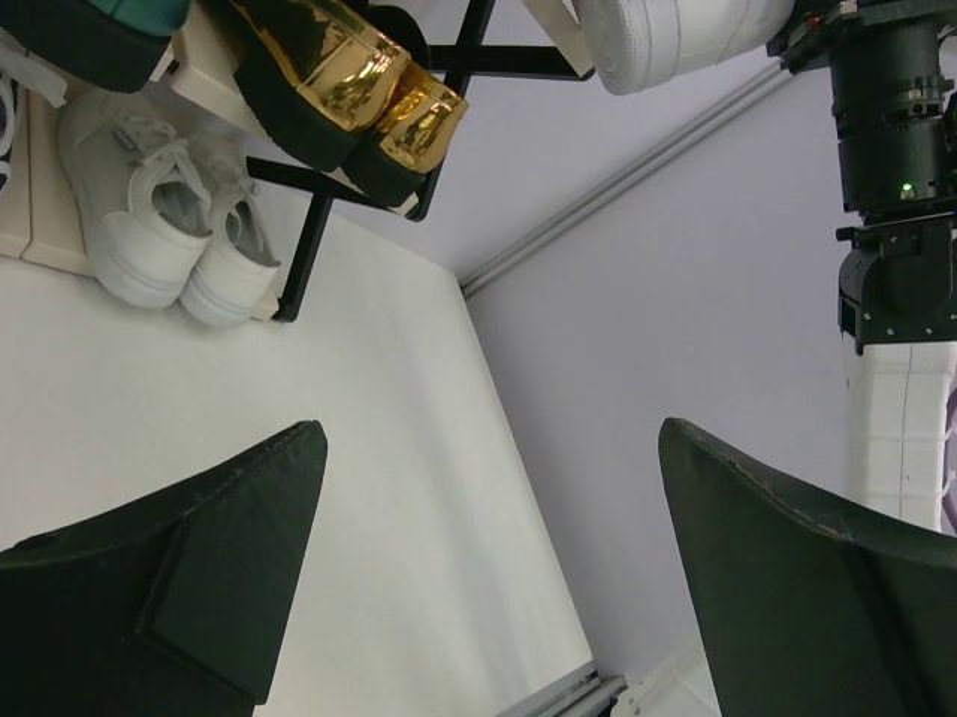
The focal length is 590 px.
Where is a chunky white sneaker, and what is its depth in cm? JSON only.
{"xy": [144, 200], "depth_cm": 45.7}
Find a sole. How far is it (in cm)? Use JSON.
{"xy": [91, 45], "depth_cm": 27.0}
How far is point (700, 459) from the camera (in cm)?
12.0
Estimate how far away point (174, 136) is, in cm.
52.9
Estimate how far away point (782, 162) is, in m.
0.885
